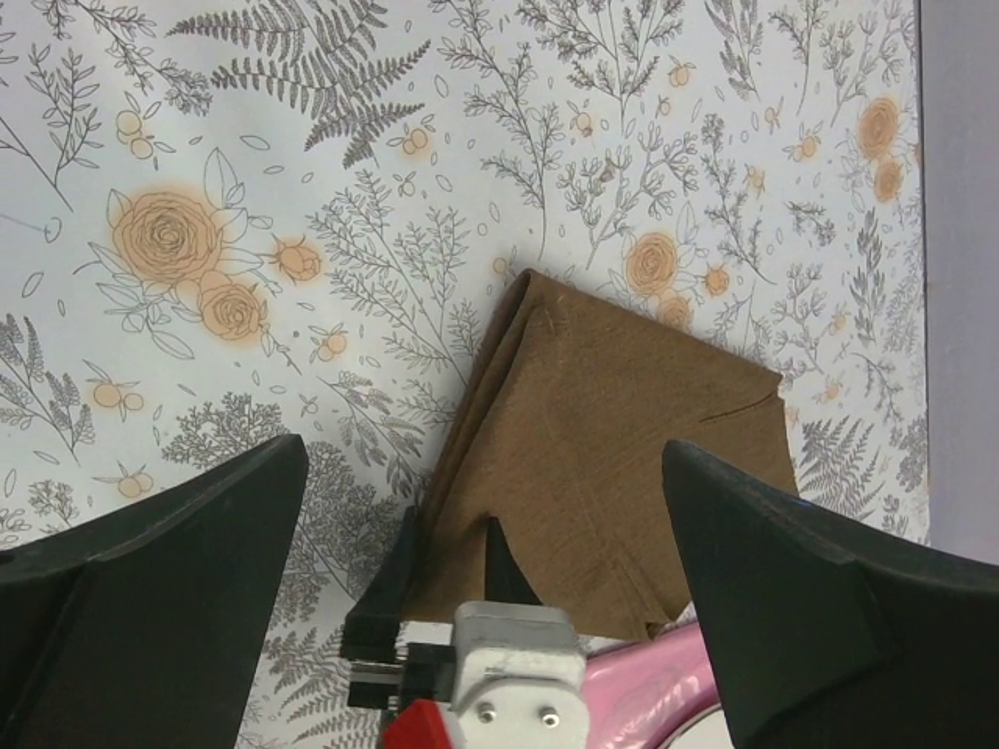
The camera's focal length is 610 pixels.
Must the jaws be moved left so they line up with the cloth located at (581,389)? Answer in JSON.
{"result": false}
Question for the scene: gripper goes 20 cm ahead in its facing direction — is the cloth still beyond it? Answer in JSON.
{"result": false}
